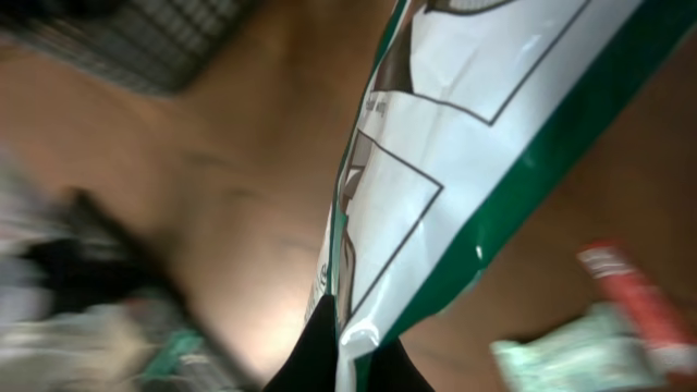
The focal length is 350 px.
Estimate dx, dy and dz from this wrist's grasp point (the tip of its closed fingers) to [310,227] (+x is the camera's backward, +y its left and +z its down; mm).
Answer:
(-400, 48, 11)

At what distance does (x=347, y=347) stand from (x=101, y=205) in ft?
2.119

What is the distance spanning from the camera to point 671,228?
40.9 centimetres

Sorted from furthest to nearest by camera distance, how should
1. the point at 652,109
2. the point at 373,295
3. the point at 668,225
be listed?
the point at 652,109, the point at 668,225, the point at 373,295

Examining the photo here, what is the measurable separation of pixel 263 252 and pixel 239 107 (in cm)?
23.1

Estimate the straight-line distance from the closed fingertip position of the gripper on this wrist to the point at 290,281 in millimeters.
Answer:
408

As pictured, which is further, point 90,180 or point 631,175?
point 90,180

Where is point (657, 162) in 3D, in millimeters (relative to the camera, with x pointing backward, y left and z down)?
(-424, -378, -38)

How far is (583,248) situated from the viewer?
0.423m

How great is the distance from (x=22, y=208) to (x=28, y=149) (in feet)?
0.351

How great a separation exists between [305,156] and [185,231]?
215 mm

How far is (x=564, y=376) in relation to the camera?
0.389 m

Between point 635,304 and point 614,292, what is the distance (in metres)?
0.023

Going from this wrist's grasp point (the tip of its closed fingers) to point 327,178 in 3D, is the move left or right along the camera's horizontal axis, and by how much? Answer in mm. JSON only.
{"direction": "left", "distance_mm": 26}

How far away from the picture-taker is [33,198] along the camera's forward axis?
23.79 inches

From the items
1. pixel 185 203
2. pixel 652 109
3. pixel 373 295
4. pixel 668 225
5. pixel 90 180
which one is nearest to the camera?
pixel 373 295

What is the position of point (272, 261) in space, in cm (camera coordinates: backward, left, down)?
(-49.7, 10.2, 9.5)

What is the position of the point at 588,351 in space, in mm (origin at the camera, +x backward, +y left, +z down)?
(-395, -275, 177)

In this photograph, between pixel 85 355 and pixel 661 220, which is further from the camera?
pixel 85 355

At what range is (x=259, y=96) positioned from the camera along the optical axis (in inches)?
21.73

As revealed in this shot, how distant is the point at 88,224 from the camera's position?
0.564 m

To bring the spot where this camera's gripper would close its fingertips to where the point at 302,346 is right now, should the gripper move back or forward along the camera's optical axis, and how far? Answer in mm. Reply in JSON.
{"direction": "back", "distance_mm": 29}

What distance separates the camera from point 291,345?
470 millimetres

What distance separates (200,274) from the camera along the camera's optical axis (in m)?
0.515

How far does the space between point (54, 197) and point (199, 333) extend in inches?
14.22

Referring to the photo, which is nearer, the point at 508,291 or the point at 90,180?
the point at 508,291

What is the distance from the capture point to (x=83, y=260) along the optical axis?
0.483 metres
